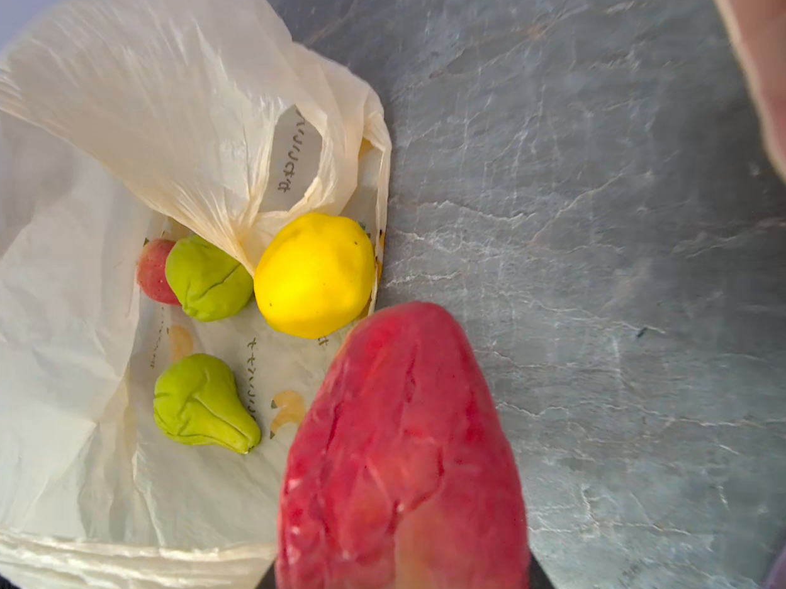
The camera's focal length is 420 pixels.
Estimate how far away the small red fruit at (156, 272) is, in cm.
38.0
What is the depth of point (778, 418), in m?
0.162
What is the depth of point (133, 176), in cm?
20.3
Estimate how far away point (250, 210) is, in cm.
24.9
